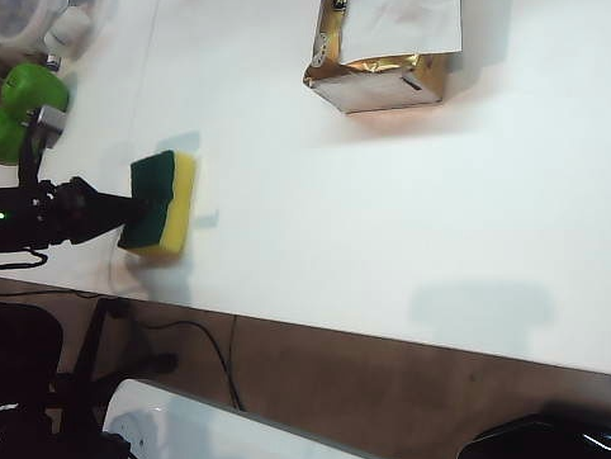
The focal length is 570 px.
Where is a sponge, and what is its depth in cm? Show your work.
Location: (162, 176)
Endpoints: (149, 255), (166, 151)
Size in the image = √((166 − 149)² + (255 − 151)²) = 105 px
Actual size ≈ 10.8 cm
Depth = focal length × actual size ÷ size in the image = 570 × 10.8 ÷ 105 = 58.6 cm
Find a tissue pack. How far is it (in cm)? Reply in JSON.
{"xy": [394, 81], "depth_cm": 40.7}
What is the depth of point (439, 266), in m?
0.400
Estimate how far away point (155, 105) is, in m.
0.683
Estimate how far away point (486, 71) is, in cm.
40.7
